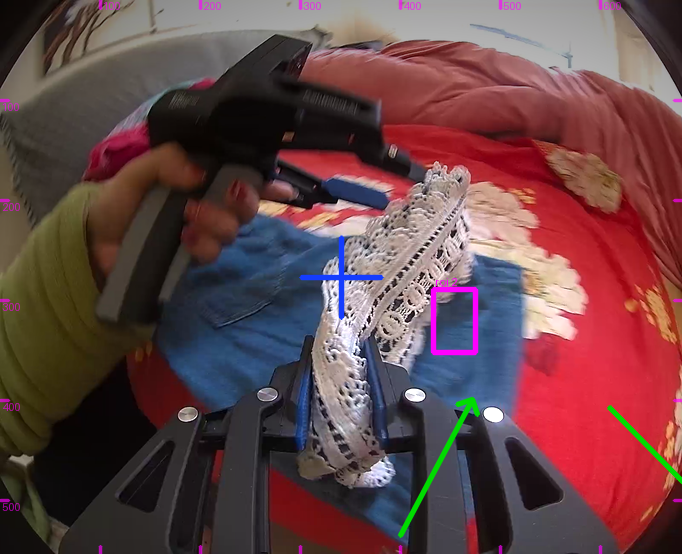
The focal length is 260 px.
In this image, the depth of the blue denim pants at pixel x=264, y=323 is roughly 0.185 m.
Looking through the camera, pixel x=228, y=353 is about 0.164 m away.
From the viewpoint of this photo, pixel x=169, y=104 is 0.090 m away.
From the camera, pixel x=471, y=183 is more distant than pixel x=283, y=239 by 0.100 m.
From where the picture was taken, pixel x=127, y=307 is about 0.101 m away.
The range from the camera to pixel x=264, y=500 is 0.041 m.
